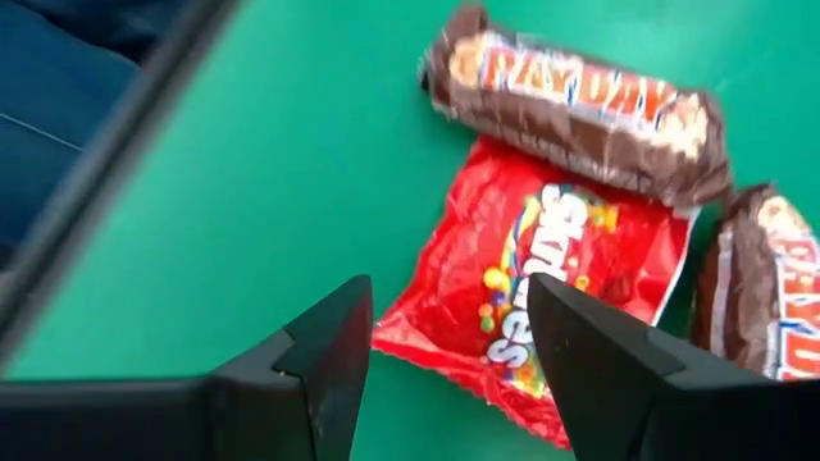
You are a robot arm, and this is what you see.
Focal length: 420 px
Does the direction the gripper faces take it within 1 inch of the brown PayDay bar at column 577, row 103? No
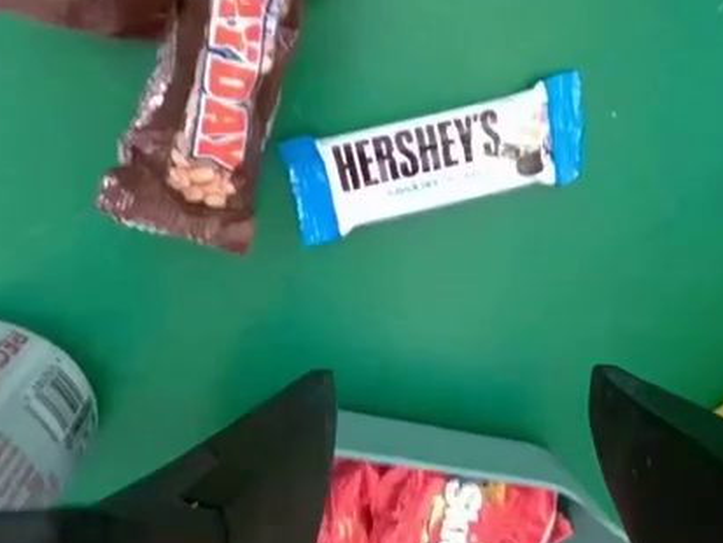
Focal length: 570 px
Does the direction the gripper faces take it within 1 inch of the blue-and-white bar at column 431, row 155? No
